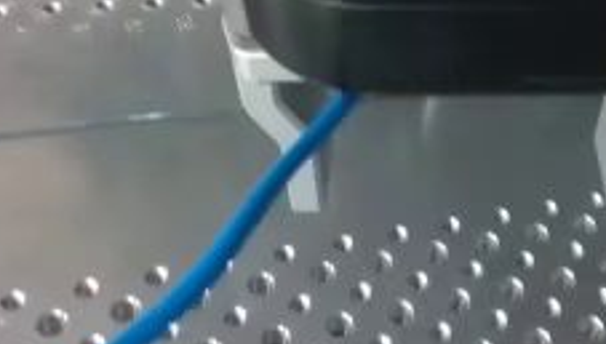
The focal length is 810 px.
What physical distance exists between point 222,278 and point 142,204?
1.61 inches

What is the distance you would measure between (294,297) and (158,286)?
0.135 feet

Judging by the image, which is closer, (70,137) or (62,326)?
(62,326)

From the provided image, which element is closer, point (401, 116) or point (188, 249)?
point (188, 249)

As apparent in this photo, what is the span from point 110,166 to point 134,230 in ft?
0.097

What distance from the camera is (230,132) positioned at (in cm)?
30.4

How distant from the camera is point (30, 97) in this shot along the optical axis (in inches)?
12.10

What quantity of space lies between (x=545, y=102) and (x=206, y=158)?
0.467 ft

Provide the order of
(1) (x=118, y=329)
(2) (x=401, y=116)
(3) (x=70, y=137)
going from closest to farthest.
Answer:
(1) (x=118, y=329), (3) (x=70, y=137), (2) (x=401, y=116)

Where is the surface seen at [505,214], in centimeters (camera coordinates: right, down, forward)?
(7.3, 1.6, 28.8)

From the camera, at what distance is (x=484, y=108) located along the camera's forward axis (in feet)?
1.068

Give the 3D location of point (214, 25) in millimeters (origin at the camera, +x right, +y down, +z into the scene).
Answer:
(-36, -61, 346)

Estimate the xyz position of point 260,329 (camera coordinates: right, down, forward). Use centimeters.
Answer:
(-1.3, 4.7, 24.7)

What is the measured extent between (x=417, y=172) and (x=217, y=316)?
0.093m

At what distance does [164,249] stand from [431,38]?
0.193 meters

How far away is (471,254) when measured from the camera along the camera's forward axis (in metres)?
0.273

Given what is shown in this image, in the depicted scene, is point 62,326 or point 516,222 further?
point 516,222

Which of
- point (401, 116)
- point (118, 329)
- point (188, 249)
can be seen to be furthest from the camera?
point (401, 116)

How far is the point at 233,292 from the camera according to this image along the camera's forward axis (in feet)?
0.838

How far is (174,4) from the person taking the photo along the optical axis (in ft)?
1.161

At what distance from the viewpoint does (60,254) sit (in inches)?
10.27

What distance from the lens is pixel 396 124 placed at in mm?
314

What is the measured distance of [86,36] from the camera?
1.095 ft
